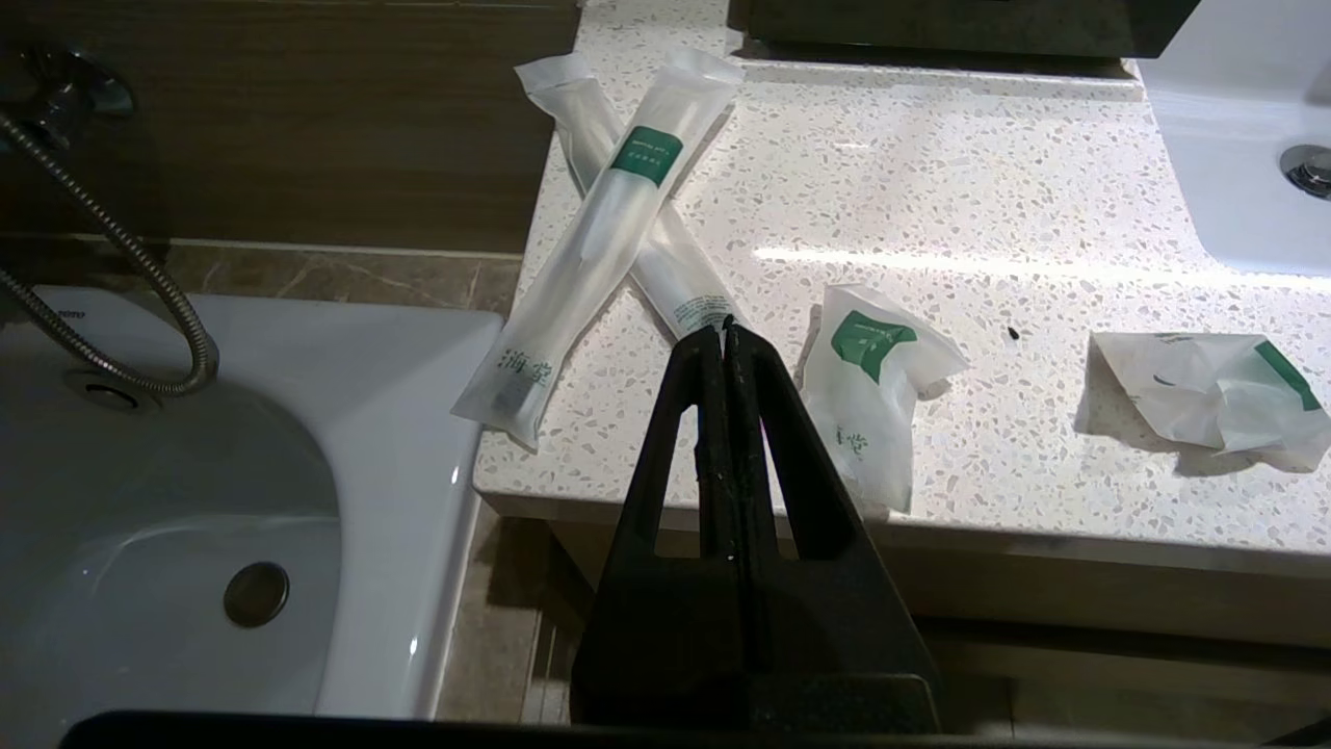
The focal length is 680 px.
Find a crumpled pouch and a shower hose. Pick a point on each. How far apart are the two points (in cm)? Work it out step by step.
Crumpled pouch: at (1211, 390), depth ~ 23.7 cm
Shower hose: at (126, 251), depth ~ 46.9 cm
Gap in the image plane ~ 57.7 cm
Depth gap = 46.9 - 23.7 = 23.2 cm
Total distance = sqrt(gap in the image plane**2 + depth gap**2) = sqrt(57.7**2 + 23.2**2) = 62.2 cm
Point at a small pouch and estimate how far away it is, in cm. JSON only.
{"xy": [868, 386], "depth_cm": 25.1}
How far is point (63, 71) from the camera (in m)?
0.477
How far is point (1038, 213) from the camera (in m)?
0.325
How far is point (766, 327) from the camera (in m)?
0.302
